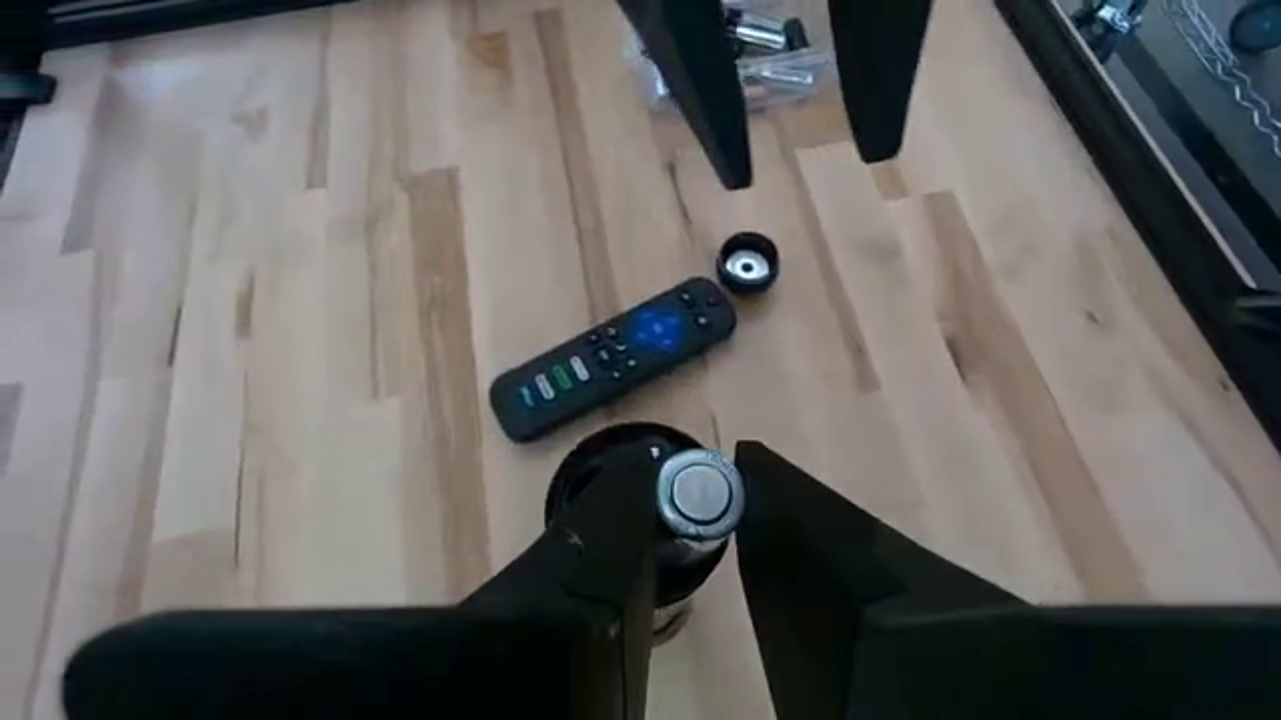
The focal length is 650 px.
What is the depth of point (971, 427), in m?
0.338
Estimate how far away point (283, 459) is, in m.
0.350
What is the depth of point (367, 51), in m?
0.487
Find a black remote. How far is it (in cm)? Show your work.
Pixel: (629, 351)
Edge pixels: (499, 417), (727, 300)
Size in the image = sqrt((727 - 499)**2 + (417 - 300)**2) = 256 px
True size ~ 13.8 cm
Distance from the camera = focal length * true size / size in the image = 650 * 13.8 / 256 = 35.0 cm
